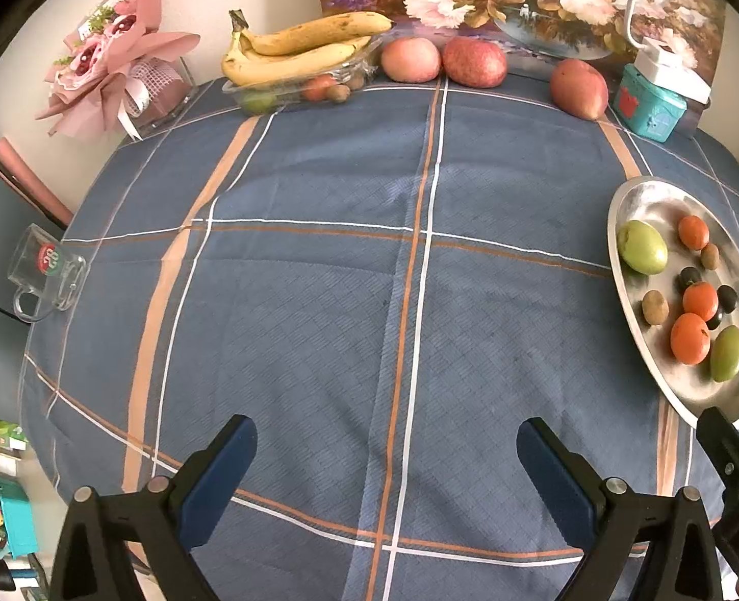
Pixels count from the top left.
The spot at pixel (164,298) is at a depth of 24.5 cm.
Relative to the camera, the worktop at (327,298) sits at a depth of 21.6 cm.
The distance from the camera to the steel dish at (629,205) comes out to 18.9 cm.
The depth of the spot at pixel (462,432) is 16.8 cm.
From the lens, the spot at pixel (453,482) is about 15.5 cm away.
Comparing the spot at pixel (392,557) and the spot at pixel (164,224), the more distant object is the spot at pixel (164,224).
